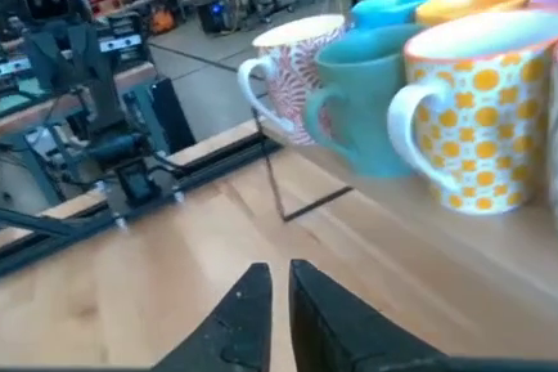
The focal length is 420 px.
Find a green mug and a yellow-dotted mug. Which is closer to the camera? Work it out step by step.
Green mug: pixel (359, 102), depth ~ 29.5 cm
Yellow-dotted mug: pixel (468, 111), depth ~ 22.6 cm
Comparison: 22.6 < 29.5
Answer: yellow-dotted mug
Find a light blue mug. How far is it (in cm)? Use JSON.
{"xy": [385, 9], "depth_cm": 39.9}
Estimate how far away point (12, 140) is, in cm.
192.8
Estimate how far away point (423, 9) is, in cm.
33.2
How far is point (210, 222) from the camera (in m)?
0.64
